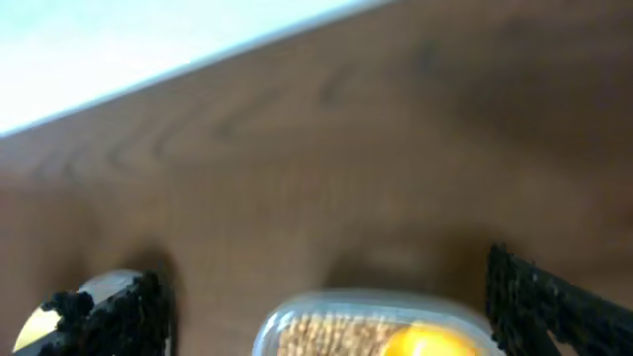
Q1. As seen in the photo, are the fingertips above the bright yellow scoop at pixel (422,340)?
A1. yes

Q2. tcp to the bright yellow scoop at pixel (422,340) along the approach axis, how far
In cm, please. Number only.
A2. 6

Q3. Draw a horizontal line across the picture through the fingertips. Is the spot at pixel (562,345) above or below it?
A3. below

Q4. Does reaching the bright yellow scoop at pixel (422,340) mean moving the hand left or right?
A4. right

